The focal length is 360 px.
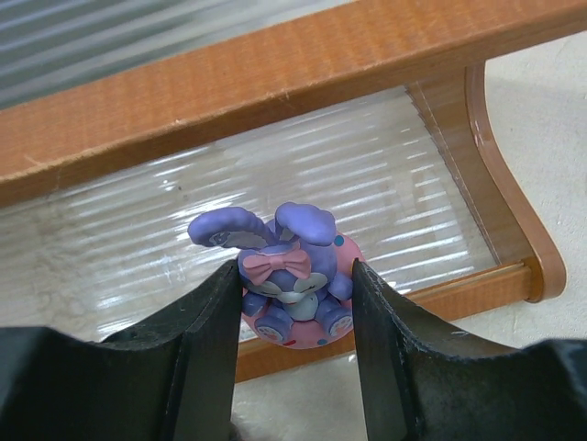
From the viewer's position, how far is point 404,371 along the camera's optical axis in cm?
7.0

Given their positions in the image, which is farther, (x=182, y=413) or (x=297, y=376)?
(x=297, y=376)

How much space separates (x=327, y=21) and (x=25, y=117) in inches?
2.88

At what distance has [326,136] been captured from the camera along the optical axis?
26.1 centimetres

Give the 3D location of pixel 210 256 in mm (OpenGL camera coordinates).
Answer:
(-59, -20, -236)

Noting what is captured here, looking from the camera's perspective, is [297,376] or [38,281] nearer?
[297,376]

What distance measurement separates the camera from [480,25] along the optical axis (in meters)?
0.076

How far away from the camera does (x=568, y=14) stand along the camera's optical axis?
7.6 centimetres

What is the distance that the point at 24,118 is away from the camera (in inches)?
3.24

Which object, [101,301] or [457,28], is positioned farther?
[101,301]

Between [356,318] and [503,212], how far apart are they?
115 mm

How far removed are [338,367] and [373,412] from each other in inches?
4.04

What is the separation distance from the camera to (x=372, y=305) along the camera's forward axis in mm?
100

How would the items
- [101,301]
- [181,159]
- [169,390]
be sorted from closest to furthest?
[169,390] → [101,301] → [181,159]

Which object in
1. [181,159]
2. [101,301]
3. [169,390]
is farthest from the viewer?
[181,159]

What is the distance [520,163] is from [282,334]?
19.7cm

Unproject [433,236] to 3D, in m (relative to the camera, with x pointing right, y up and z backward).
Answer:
(0.081, -0.006, -0.220)

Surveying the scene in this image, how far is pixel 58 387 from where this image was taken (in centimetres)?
3.9

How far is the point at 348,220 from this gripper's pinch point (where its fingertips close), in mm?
92

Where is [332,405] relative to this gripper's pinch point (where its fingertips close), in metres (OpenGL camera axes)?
(0.018, -0.078, -0.043)

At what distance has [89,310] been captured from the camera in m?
0.233

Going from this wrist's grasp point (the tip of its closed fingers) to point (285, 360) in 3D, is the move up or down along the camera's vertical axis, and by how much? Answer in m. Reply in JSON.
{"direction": "down", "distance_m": 0.053}

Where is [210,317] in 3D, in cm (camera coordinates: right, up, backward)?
(-2.2, -2.3, -8.9)

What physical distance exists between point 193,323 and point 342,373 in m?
0.137

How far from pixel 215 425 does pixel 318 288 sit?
0.054 m

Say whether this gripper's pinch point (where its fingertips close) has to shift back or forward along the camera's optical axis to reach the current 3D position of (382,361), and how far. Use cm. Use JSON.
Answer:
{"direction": "back", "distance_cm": 5.9}

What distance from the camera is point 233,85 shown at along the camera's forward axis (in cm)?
7.7
